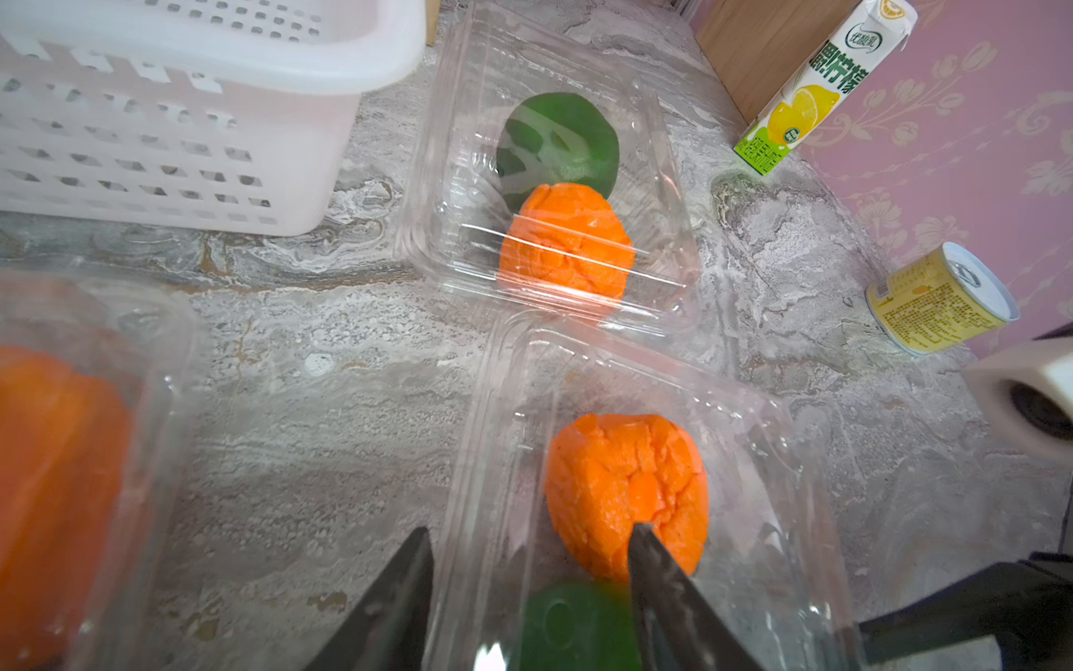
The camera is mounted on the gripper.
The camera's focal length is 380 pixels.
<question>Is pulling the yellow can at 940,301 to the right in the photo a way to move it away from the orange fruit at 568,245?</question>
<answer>Yes</answer>
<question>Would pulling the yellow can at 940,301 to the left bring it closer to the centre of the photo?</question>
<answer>Yes</answer>
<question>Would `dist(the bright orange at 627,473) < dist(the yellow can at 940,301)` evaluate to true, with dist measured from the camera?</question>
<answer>Yes</answer>
